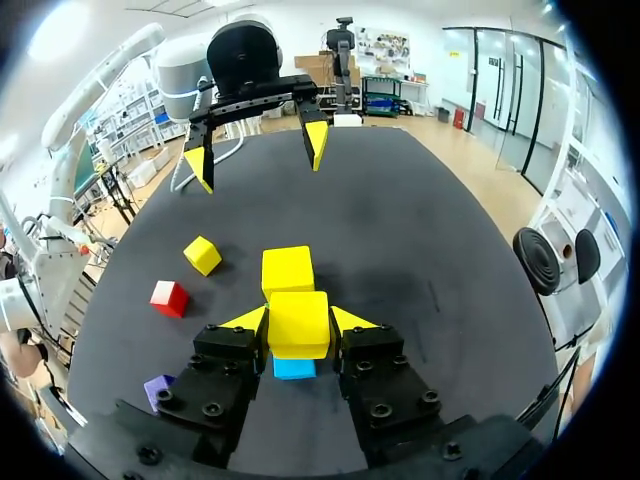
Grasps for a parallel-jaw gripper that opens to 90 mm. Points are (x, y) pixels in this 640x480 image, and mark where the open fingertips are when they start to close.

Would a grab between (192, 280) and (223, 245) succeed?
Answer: Yes

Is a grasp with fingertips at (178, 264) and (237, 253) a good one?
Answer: Yes

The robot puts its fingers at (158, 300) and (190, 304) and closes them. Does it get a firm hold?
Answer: Yes

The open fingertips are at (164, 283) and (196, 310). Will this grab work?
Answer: Yes

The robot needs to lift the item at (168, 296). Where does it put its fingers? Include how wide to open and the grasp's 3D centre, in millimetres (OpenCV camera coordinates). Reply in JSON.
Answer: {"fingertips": [[168, 323], [183, 283]], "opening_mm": 53, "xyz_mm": [-147, 79, 196]}

